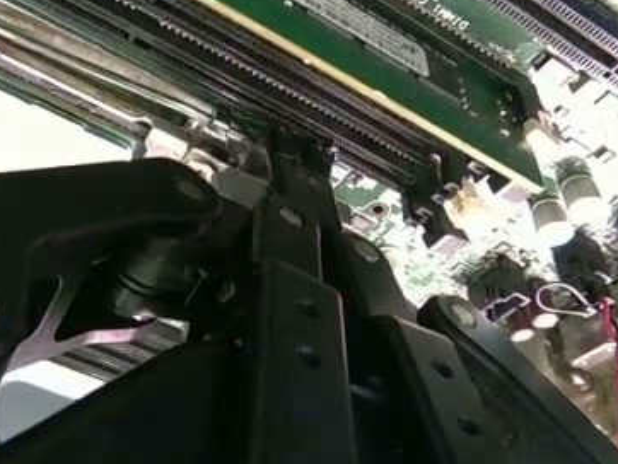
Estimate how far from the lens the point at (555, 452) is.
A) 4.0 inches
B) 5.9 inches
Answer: A
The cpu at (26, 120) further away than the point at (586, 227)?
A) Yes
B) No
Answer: B
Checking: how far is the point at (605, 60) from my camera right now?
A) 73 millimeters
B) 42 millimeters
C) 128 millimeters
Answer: C
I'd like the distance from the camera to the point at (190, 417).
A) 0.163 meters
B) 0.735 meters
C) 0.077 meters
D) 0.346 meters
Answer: C
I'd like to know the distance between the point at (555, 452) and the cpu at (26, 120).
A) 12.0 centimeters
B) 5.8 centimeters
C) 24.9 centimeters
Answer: A
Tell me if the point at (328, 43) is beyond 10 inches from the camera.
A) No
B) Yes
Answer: A
